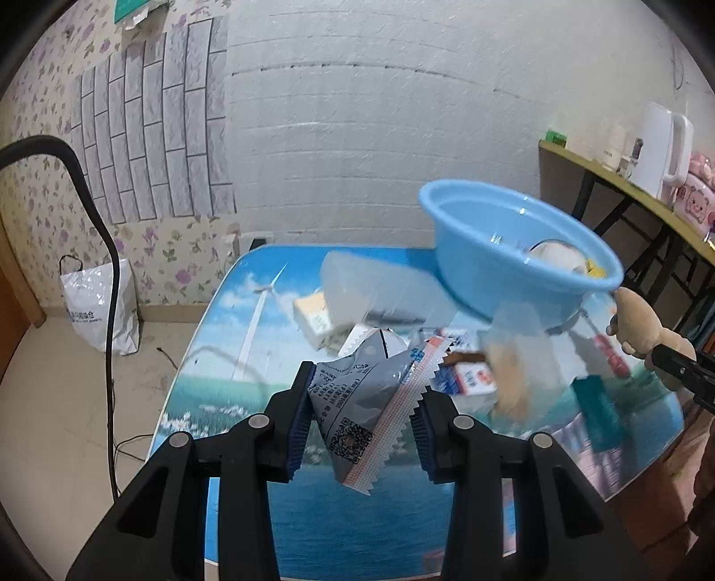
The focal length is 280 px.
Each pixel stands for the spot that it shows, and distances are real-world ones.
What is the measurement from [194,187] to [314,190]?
0.355 m

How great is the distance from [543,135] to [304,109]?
694 mm

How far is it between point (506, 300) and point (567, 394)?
0.110 meters

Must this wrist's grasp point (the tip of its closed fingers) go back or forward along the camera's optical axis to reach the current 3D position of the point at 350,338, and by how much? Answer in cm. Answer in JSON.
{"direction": "forward", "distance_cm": 7.0}

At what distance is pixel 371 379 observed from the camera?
0.308ft

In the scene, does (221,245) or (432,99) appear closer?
(432,99)

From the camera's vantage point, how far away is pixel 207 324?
238 mm

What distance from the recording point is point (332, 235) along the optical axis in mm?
783

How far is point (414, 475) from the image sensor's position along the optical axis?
0.145m

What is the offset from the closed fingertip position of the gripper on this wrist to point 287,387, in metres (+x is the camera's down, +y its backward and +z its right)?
(0.032, -0.063, -0.054)

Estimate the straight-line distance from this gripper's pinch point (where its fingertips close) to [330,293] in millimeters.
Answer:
85

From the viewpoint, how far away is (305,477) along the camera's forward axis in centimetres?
14.2

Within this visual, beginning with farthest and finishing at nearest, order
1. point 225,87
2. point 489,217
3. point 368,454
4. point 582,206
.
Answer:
point 582,206 → point 225,87 → point 489,217 → point 368,454

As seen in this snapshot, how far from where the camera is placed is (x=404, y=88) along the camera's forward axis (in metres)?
0.521

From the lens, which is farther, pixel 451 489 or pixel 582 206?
pixel 582 206

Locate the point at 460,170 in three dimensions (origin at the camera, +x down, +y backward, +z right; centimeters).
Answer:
(-35.9, -67.3, 28.3)

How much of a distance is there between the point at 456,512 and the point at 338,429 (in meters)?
0.048

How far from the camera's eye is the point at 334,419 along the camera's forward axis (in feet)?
0.282

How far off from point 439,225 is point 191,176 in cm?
70.5

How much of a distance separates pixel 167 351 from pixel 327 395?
103.8cm

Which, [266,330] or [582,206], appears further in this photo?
[582,206]

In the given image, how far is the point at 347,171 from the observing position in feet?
2.170

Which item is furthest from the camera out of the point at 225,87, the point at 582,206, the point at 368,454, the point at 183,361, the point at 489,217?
the point at 582,206

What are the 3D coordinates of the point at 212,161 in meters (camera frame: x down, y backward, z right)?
(-0.370, -0.593, -0.394)

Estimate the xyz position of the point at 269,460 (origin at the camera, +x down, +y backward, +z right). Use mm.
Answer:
(46, -66, -25)

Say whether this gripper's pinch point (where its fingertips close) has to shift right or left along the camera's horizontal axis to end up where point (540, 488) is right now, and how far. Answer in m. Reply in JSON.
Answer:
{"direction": "right", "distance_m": 0.046}

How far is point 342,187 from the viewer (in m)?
0.692
